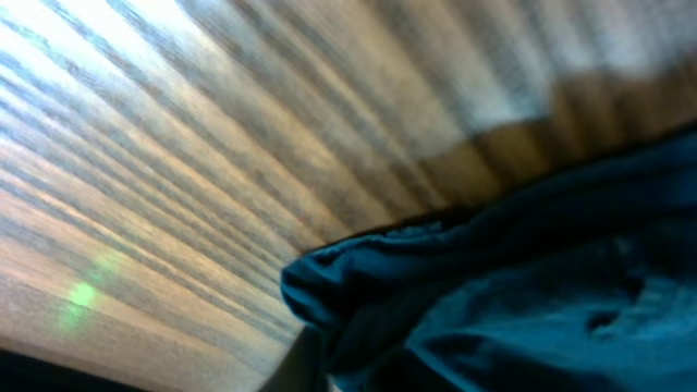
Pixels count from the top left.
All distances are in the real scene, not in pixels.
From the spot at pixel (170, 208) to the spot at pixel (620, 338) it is 0.101m.
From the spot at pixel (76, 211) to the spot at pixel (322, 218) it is 0.055m.
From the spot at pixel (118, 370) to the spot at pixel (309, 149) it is 0.171m.
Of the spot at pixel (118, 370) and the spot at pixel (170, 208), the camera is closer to the spot at pixel (170, 208).
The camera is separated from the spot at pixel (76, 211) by 0.078m.
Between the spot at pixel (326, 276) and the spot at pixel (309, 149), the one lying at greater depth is the spot at pixel (326, 276).
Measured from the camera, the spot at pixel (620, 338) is 0.076m away.
